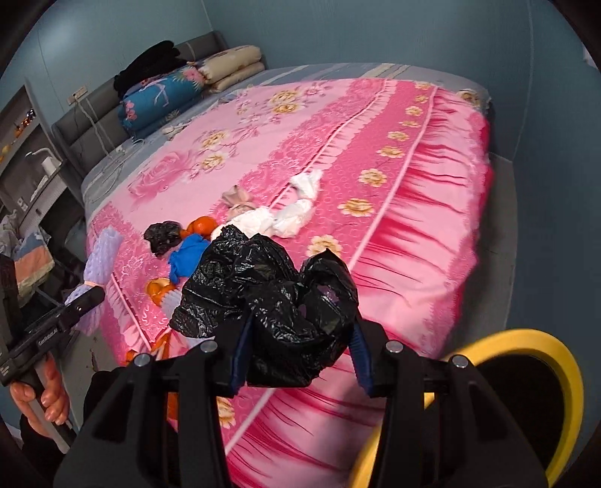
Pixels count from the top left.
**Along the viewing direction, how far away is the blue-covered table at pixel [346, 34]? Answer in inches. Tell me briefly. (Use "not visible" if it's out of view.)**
not visible

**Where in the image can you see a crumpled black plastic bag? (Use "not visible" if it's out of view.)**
[270, 284]

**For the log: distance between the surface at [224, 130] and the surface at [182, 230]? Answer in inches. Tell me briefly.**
Measured in 3D, the distance from the surface at [224, 130] to the surface at [182, 230] is 20.3 inches.

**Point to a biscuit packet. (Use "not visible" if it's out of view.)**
not visible

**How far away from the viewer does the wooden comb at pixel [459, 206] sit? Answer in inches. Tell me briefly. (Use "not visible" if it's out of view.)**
not visible

